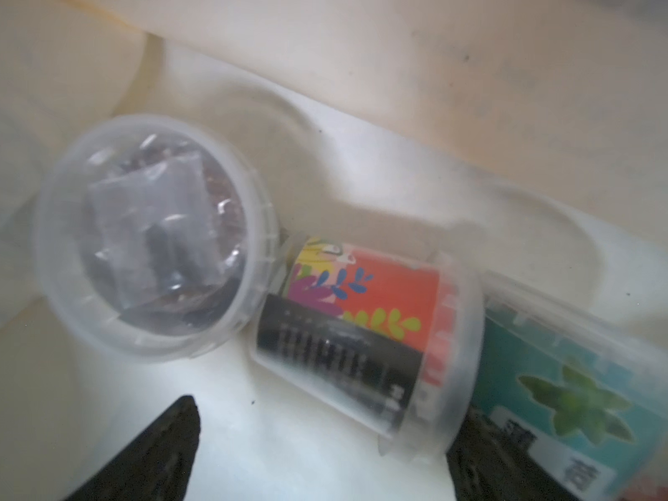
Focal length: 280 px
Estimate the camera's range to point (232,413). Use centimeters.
13.3 centimeters
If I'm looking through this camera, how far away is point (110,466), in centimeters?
6.1 centimeters
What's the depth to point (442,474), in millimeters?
133 millimeters
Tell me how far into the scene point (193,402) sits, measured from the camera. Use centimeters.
9.0 centimeters
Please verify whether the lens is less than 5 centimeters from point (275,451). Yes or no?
No
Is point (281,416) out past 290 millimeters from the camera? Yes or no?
No
